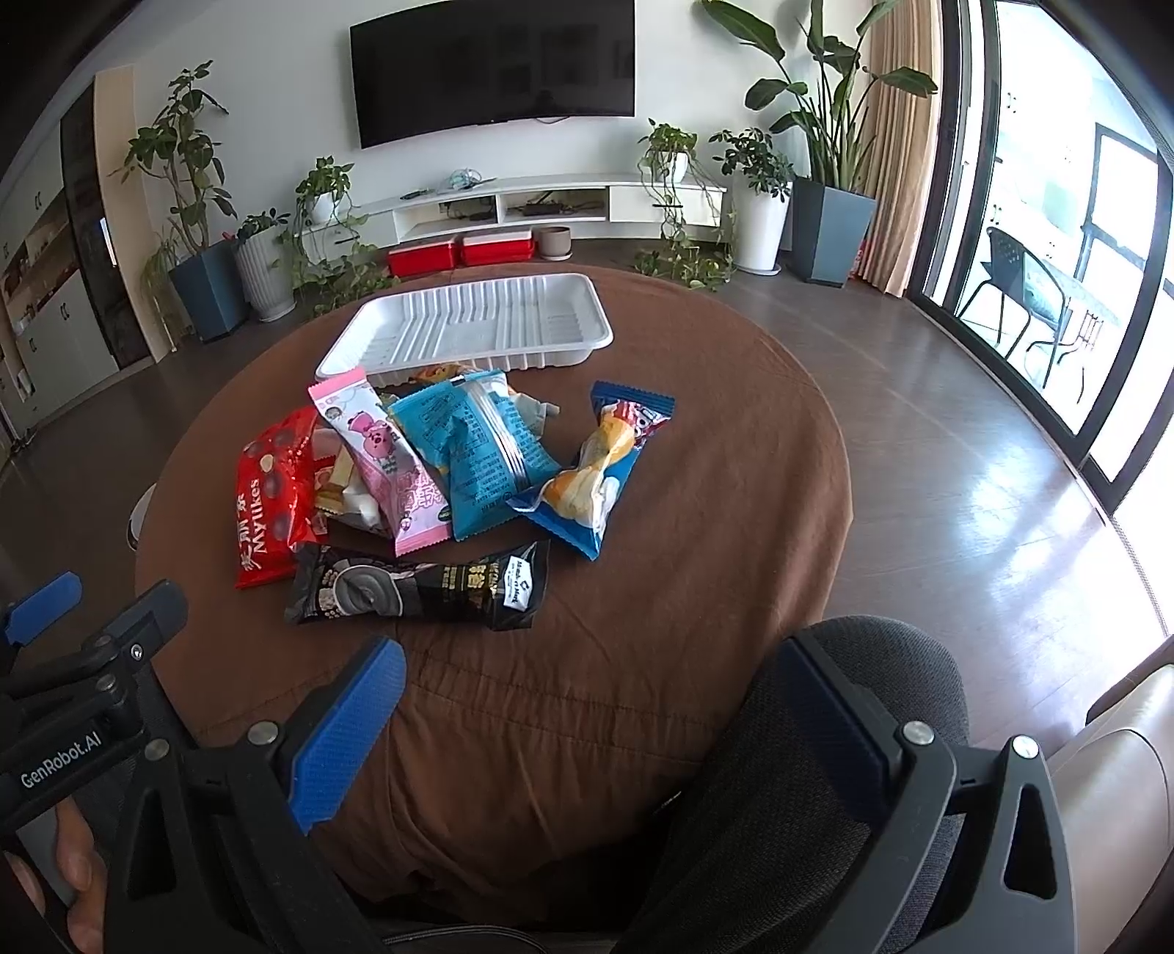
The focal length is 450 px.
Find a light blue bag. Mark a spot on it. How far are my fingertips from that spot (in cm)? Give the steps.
Where the fingertips would meet: pixel (591, 633), depth ≈ 12.9 cm
Light blue bag: pixel (481, 448), depth ≈ 24.7 cm
Forward = object depth − fingertip depth = 24.7 − 12.9 = 11.8 cm
Right of the fingertips ≈ -6.1 cm
Down from the fingertips ≈ -7.1 cm
Distance = √(forward² + right² + down²) = √(11.8² + (-6.1)² + (-7.1)²) = 15.1 cm
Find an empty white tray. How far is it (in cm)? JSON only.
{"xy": [470, 327], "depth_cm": 45.3}
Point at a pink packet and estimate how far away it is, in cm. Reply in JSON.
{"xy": [386, 456], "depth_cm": 23.1}
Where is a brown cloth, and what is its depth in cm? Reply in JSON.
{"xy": [734, 456], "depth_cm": 30.4}
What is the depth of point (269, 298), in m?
1.653
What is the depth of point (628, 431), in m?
0.274
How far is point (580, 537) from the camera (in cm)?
24.6
